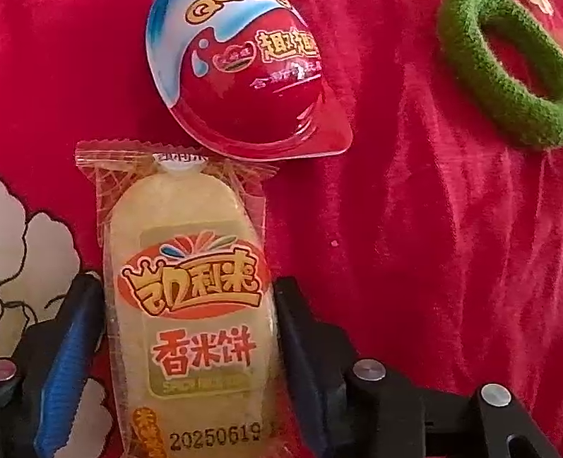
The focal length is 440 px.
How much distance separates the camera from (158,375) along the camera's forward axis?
8.5 cm

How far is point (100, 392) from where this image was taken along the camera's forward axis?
0.105 m

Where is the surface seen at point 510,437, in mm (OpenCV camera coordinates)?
(43, 38, 65)

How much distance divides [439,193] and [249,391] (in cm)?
9.8

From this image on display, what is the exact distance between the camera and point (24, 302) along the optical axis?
104mm

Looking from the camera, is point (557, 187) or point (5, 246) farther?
point (557, 187)

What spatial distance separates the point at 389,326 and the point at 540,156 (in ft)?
0.351

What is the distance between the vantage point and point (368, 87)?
0.512 ft

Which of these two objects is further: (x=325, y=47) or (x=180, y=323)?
(x=325, y=47)

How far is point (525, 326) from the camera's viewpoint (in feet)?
0.479

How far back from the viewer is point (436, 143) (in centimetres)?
15.4

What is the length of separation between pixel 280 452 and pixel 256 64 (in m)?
0.097

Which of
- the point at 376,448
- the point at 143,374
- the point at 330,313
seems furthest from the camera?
the point at 330,313

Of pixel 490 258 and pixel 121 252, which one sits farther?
pixel 490 258

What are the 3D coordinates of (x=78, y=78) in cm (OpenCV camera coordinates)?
(-6.5, -4.9, 12.4)

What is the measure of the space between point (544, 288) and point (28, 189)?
18.8 cm

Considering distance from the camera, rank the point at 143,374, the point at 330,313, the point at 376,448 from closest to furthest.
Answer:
the point at 376,448 → the point at 143,374 → the point at 330,313

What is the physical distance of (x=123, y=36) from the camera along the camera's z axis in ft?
0.436

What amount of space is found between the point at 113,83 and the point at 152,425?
10.4 centimetres

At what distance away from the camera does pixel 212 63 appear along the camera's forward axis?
0.108 meters

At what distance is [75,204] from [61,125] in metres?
0.027

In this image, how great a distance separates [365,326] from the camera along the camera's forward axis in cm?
13.5

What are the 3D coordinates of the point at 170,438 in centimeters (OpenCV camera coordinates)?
(-2.2, 4.6, 8.5)
